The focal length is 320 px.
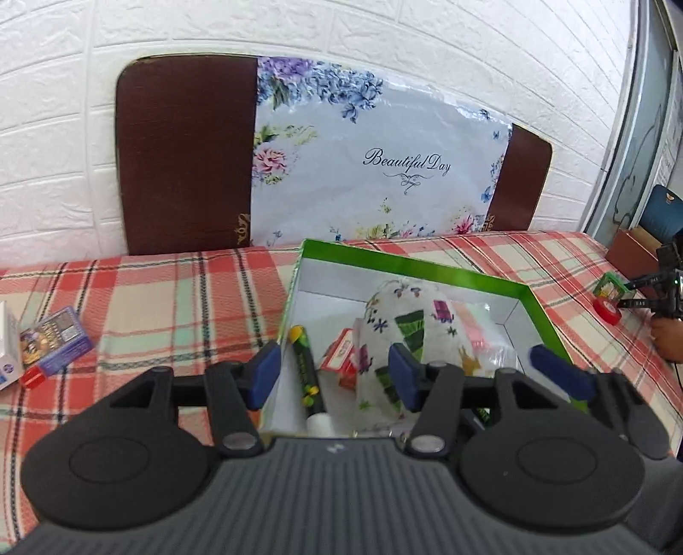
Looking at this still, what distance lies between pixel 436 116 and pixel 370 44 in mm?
153

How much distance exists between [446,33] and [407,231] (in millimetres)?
351

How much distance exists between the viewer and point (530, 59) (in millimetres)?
445

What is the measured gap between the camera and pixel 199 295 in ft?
1.065

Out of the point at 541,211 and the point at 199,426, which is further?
the point at 541,211

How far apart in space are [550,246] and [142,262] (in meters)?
0.821

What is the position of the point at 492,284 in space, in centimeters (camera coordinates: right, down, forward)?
(18.8, 1.1, 34.2)

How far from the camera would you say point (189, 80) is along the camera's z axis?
0.921 feet

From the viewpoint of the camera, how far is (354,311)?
1.141 feet

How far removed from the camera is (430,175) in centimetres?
48.7

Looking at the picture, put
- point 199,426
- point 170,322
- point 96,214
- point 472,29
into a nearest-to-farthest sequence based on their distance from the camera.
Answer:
point 199,426 < point 170,322 < point 96,214 < point 472,29

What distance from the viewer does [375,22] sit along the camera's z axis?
0.328m

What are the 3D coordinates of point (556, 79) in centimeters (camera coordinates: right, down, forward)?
(52.0, -45.7, 49.6)

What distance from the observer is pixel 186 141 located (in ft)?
1.047

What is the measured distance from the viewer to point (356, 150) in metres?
0.411

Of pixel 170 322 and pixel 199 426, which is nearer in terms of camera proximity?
pixel 199 426

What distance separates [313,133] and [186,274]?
0.232 metres

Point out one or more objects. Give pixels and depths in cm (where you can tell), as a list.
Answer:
- white printed pouch (401, 316): 23.8 cm
- green box (409, 265): 33.3 cm
- white carton (8, 349)
- red tape roll (608, 309)
- purple card pack (56, 337)
- green-framed cube (613, 288)
